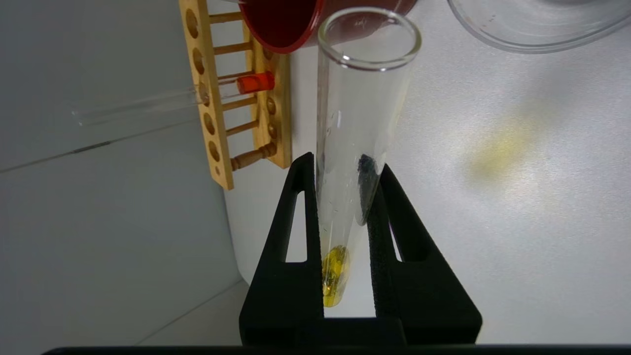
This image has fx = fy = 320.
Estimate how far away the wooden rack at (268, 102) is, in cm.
32.7
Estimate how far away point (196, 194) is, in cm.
59.6
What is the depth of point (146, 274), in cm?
58.6
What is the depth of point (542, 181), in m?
0.186
